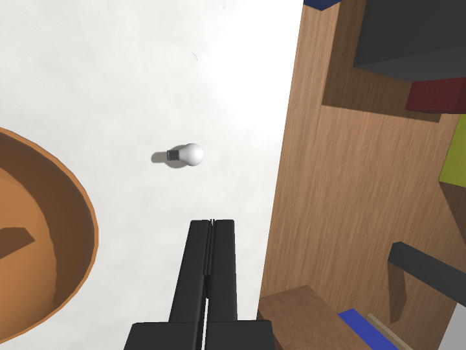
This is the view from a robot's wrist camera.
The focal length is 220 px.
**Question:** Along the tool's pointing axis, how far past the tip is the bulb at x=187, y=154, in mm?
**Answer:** Looks like 126 millimeters.

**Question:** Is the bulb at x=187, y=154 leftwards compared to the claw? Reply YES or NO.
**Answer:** YES.

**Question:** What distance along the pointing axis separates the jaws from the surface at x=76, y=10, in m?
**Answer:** Around 0.144 meters to go.

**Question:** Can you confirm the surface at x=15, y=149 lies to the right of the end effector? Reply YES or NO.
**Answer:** NO.

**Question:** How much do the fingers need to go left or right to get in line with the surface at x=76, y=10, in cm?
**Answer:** Approximately 12.0 centimeters to the left.

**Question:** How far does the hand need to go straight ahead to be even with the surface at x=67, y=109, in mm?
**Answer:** 119 millimeters along the approach axis.

